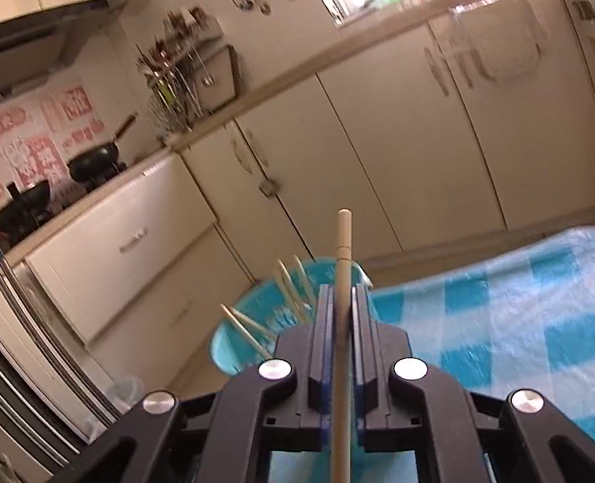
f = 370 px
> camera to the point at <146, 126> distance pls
About 1.99 m
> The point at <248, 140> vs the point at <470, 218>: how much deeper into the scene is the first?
About 0.22 m
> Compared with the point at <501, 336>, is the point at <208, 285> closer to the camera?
No
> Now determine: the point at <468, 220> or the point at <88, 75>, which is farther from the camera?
The point at <88, 75>
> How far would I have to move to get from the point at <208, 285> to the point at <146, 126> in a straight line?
About 1.09 m
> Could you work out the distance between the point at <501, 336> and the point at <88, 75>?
About 2.20 m
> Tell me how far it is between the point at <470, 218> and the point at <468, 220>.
About 0.01 m
